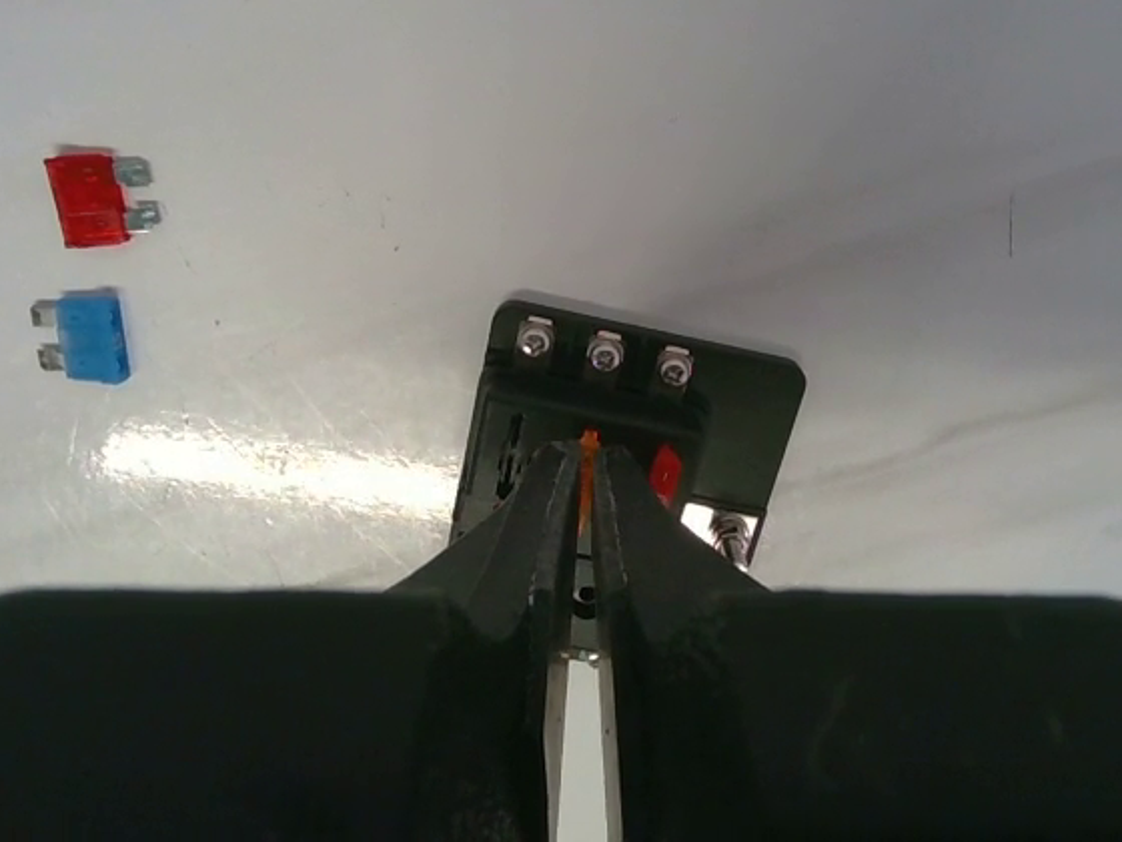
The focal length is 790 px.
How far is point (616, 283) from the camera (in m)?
0.172
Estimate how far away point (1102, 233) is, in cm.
17.2
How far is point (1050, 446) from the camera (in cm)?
18.7
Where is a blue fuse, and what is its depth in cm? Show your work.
Position in the image: (93, 351)
Opposite edges: (72, 292), (87, 379)
Span in the image = √((87 − 72)² + (379 − 292)²) = 88 px
Real span ≈ 1.9 cm
Distance from the camera = focal length × real span / span in the image = 790 × 1.9 / 88 = 17.1 cm
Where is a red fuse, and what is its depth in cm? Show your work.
Position in the image: (87, 181)
Opposite edges: (94, 153), (116, 242)
Span in the image = √((116 − 94)² + (242 − 153)²) = 92 px
Real span ≈ 1.8 cm
Distance from the camera = focal length × real span / span in the image = 790 × 1.8 / 92 = 15.5 cm
